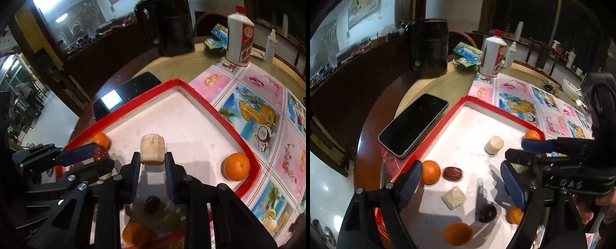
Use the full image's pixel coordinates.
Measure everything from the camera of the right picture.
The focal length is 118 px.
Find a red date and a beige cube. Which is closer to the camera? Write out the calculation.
Red date: pixel (452, 173), depth ~ 15.9 cm
Beige cube: pixel (454, 197), depth ~ 13.1 cm
Compare the depths: 13.1 < 15.9
Closer to the camera: beige cube
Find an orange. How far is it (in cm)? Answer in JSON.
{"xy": [430, 172], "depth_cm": 14.6}
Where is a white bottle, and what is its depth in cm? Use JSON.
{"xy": [492, 55], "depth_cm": 33.5}
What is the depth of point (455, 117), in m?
0.245
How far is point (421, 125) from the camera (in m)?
0.219
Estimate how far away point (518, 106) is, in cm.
30.9
